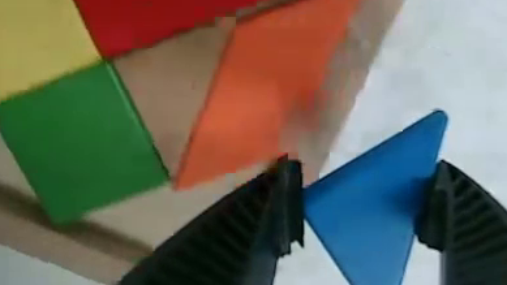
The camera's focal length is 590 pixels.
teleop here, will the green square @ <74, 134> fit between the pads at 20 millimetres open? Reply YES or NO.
NO

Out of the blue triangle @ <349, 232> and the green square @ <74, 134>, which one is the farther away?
green square

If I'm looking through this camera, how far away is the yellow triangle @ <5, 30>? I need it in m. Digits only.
0.153

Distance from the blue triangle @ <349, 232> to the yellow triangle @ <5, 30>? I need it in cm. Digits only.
10.3

